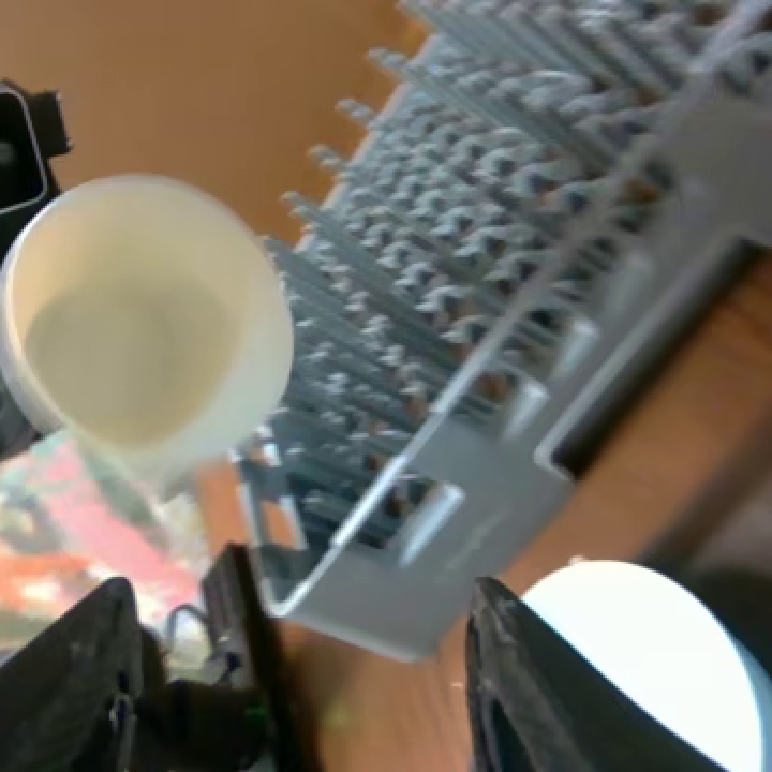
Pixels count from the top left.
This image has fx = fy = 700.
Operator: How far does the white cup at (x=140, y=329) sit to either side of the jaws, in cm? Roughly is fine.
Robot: 4 centimeters to the left
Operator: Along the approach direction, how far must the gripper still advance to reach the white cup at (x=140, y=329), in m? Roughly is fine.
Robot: 0.10 meters
